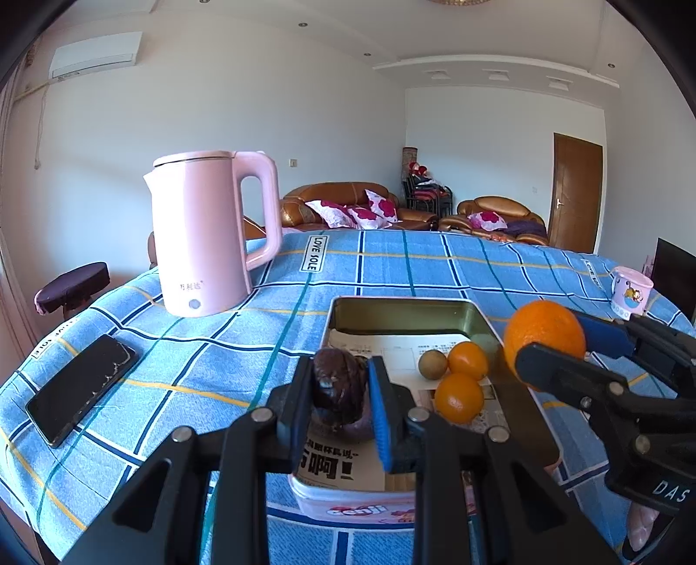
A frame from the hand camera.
between the spot at pixel (461,441) and the spot at pixel (430,277) which is further from camera
Answer: The spot at pixel (430,277).
between the spot at pixel (185,304) and the spot at pixel (371,196) which is further from camera
Answer: The spot at pixel (371,196).
between the spot at pixel (295,392) and the spot at pixel (174,408) which is further from camera
Answer: The spot at pixel (174,408).
